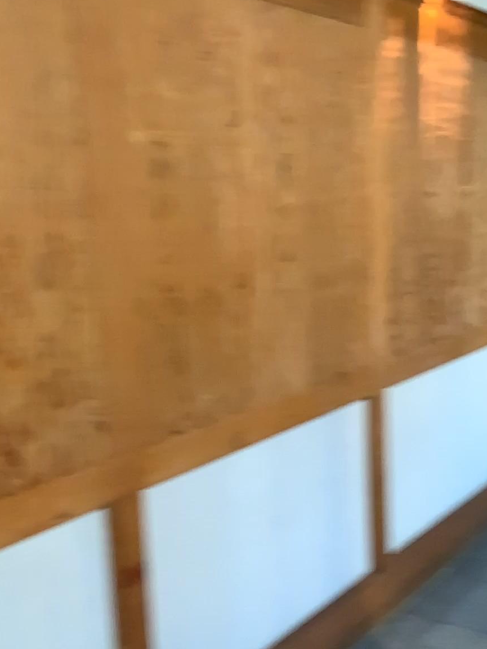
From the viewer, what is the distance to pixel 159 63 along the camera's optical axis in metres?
2.18

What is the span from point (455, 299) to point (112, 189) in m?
2.02

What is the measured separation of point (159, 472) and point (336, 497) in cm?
96

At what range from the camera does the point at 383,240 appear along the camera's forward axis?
124 inches

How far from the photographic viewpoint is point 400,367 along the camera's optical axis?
3330 millimetres

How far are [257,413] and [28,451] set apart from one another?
85 cm

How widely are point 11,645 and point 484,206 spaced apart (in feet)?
9.10

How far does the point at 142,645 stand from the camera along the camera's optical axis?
7.30ft

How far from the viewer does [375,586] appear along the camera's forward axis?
128 inches

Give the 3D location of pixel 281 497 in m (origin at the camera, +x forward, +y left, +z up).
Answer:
(2.78, -0.12, -0.54)

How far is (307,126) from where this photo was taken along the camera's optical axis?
272 cm

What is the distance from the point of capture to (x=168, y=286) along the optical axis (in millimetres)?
2251

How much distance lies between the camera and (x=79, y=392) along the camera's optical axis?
2.02 m

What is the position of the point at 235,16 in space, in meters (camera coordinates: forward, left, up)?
(2.42, 0.02, 0.81)

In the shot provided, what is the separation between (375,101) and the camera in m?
3.05

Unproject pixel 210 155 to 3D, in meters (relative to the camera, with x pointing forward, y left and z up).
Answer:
(2.36, 0.08, 0.43)
